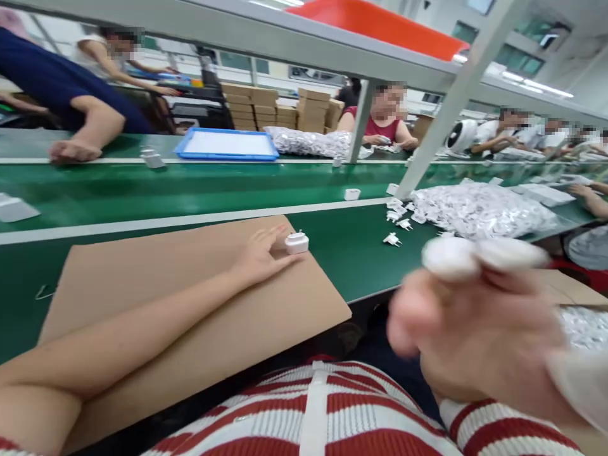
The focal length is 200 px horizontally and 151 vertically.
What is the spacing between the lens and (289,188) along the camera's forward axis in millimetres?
765

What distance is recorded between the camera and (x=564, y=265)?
0.88m

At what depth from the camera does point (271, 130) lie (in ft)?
3.62

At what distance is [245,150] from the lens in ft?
3.06

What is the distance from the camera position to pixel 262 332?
0.32 m

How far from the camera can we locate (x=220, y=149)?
0.93 meters

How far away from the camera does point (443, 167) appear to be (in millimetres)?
1320

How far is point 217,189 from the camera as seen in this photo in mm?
720

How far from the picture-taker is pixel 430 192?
0.58 m

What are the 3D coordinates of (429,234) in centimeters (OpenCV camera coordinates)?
(36.8, 2.4, 51.7)

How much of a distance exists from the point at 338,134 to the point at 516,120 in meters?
1.28

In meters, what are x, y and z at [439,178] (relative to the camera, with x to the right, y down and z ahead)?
(1.130, -0.555, 1.448)

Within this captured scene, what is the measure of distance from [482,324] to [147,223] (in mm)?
626

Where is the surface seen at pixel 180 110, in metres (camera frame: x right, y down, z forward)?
(-1.179, -1.571, 2.392)

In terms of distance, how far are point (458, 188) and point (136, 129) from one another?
2.99 meters
